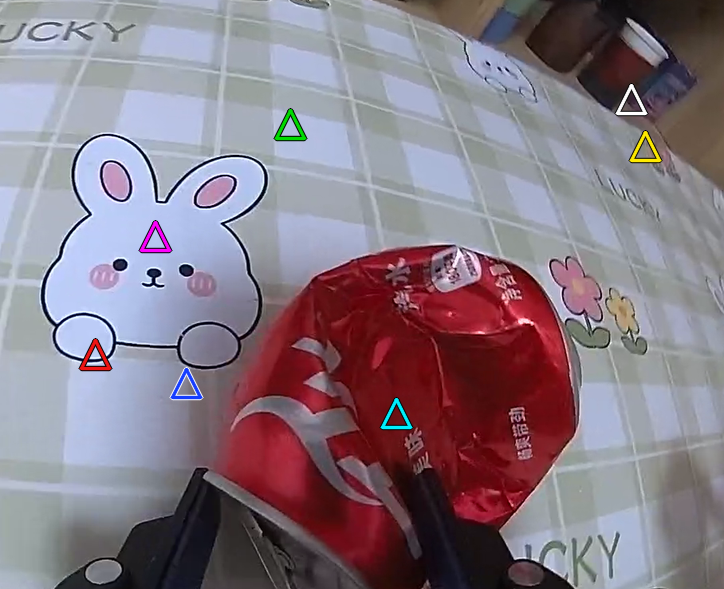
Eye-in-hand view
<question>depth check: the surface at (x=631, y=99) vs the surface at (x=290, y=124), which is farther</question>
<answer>surface at (x=631, y=99)</answer>
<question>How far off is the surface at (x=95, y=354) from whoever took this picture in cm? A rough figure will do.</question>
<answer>12</answer>
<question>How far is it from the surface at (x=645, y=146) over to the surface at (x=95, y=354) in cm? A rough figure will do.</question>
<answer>53</answer>
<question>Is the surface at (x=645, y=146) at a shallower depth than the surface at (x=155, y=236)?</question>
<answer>no</answer>
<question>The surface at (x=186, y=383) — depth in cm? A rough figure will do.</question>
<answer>13</answer>
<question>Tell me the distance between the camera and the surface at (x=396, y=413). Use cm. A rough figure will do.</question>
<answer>10</answer>
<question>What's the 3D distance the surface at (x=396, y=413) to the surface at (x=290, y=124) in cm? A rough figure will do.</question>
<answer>15</answer>
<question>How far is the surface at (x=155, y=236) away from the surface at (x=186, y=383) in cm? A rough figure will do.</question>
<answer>5</answer>
